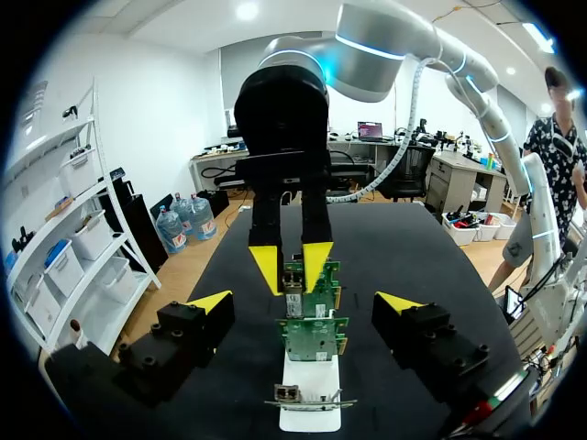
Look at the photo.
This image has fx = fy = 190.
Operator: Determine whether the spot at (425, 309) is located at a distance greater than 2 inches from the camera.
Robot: yes
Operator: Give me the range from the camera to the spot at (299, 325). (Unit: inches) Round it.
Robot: about 6 inches
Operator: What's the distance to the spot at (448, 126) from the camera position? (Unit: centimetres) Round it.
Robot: about 216 centimetres
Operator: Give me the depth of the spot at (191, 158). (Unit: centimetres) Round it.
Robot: about 237 centimetres
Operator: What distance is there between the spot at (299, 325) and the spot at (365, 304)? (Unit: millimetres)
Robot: about 211 millimetres
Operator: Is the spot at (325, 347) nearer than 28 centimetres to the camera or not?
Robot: yes
